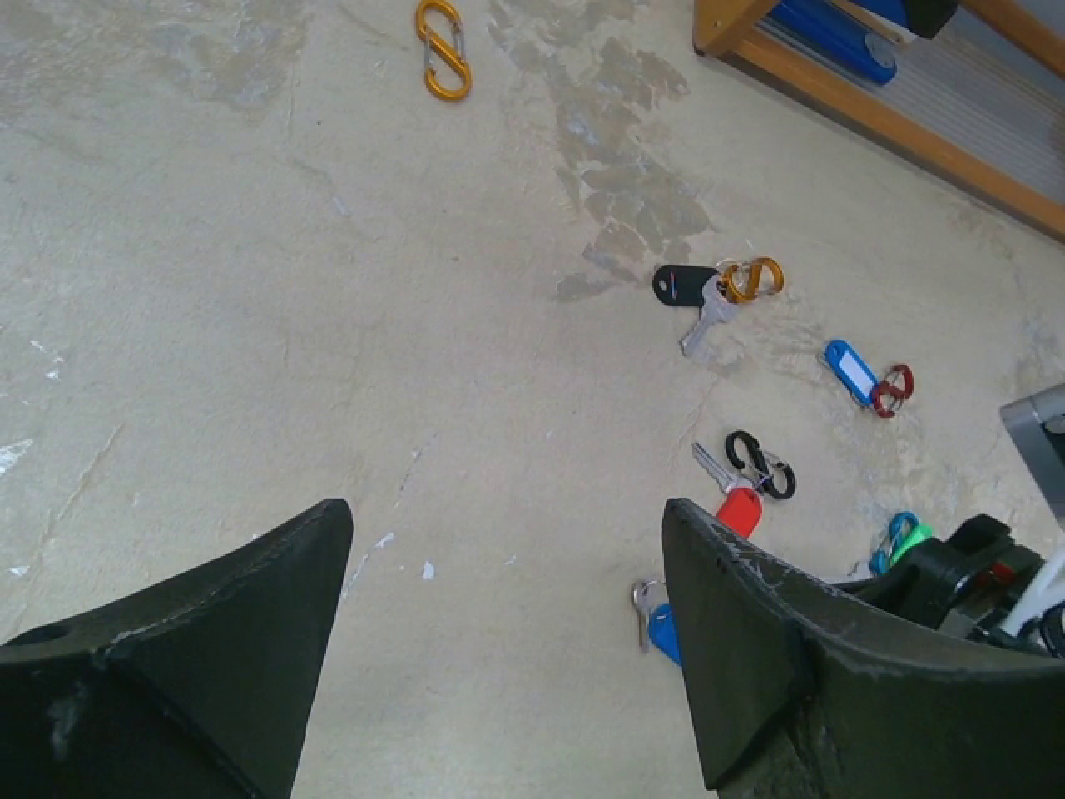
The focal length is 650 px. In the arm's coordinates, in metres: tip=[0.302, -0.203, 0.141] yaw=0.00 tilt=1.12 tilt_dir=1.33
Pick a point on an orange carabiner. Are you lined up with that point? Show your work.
Orange carabiner: at (453, 54)
Spot straight below the gripper: (375, 532)
Error right in the image ~ 0.021 m
Error up in the image ~ 0.224 m
Image right, in the arm's axes = (cos(yaw), sin(yaw)) = (cos(0.00), sin(0.00)) = (1.000, 0.000)
Image up, in the arm's axes = (-sin(yaw), cos(yaw)) = (0.000, 1.000)
Move = error right * image right + error up * image up = 0.021 * (1.000, 0.000) + 0.224 * (0.000, 1.000) = (0.021, 0.224) m
New position = tip + move = (0.302, -0.203) + (0.021, 0.224) = (0.323, 0.021) m
Distance to move = sqrt(0.021**2 + 0.224**2) = 0.225 m
Lined up (within 0.02 m)? 0.225 >= 0.02, so no
